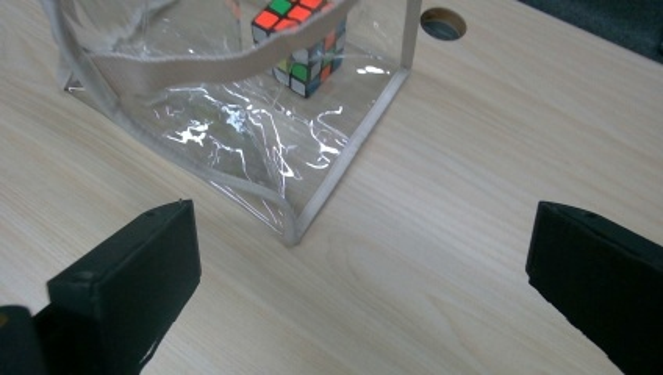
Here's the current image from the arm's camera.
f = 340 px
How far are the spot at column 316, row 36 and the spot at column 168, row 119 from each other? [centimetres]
15 centimetres

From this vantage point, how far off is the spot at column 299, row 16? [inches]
10 inches, roughly.

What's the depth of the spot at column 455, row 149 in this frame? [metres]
Somewhere near 0.29 metres.

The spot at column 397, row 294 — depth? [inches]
Somewhere near 9 inches.

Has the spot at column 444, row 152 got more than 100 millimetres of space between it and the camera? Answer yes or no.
yes

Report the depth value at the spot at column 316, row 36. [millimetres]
213 millimetres.

